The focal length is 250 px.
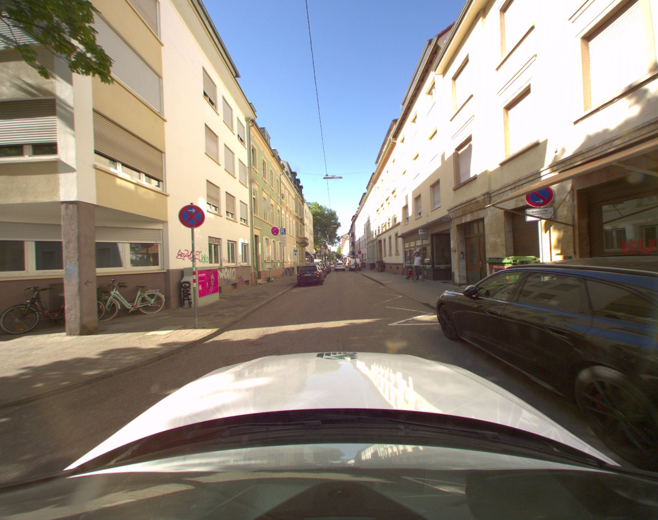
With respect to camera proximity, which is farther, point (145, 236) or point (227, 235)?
point (227, 235)

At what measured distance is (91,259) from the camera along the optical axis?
595 cm

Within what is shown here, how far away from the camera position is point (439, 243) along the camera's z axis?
2118 centimetres

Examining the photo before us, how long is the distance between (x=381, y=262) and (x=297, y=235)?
580 inches

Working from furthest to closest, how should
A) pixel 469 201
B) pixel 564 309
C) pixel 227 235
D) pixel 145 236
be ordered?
1. pixel 227 235
2. pixel 469 201
3. pixel 145 236
4. pixel 564 309

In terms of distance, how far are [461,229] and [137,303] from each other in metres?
13.1

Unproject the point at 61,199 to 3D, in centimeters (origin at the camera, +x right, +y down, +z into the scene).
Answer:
(-629, -134, 569)

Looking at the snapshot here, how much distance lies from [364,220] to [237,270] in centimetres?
3528

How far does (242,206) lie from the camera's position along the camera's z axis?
16064 millimetres

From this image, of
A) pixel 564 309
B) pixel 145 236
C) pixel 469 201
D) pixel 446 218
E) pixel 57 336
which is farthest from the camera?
pixel 446 218

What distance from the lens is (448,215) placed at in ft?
39.9

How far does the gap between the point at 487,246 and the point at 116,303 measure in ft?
41.4

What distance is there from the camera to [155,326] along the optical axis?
6.35m

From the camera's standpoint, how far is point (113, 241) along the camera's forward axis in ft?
25.7

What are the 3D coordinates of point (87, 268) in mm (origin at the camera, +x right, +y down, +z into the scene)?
(-5832, 239, 5839)

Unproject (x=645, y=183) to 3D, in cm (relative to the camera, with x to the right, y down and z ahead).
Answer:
(598, -143, 473)

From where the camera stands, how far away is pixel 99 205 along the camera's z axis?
6.19 metres

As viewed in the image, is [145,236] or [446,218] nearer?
[145,236]

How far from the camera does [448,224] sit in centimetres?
1256

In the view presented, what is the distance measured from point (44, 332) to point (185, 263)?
13.6 ft

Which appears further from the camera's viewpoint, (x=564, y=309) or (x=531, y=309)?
(x=531, y=309)

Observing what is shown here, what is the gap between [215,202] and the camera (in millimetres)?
12443

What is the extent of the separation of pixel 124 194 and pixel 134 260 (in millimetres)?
2360
